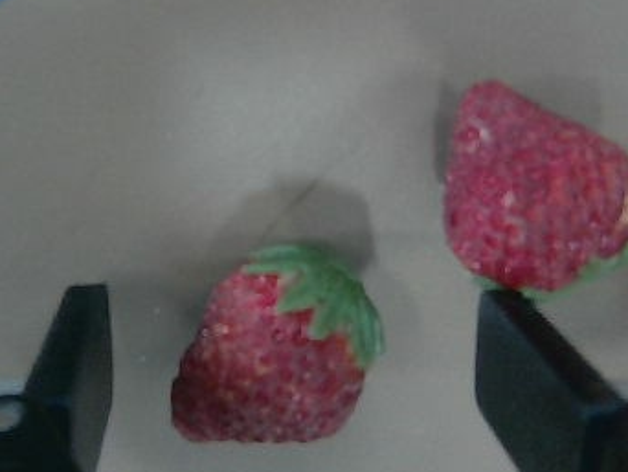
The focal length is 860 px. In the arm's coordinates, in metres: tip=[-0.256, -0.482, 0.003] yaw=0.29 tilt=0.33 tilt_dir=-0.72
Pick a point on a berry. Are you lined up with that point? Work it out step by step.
Berry: pixel (274, 366)
Spot straight below the gripper: (294, 323)
Error right in the image ~ -0.008 m
Error up in the image ~ 0.010 m (as if seen from straight overhead; perspective puts the point's pixel below the landing spot)
Image right, in the arm's axes = (cos(yaw), sin(yaw)) = (cos(0.29), sin(0.29)) = (0.958, 0.286)
Image up, in the arm's axes = (-sin(yaw), cos(yaw)) = (-0.286, 0.958)
Move = error right * image right + error up * image up = -0.008 * (0.958, 0.286) + 0.010 * (-0.286, 0.958) = (-0.011, 0.007) m
New position = tip + move = (-0.256, -0.482) + (-0.011, 0.007) = (-0.267, -0.475) m
Length of the move = sqrt((-0.011)**2 + 0.007**2) = 0.013 m
Lined up (within 0.02 m)? 0.013 < 0.02, so yes
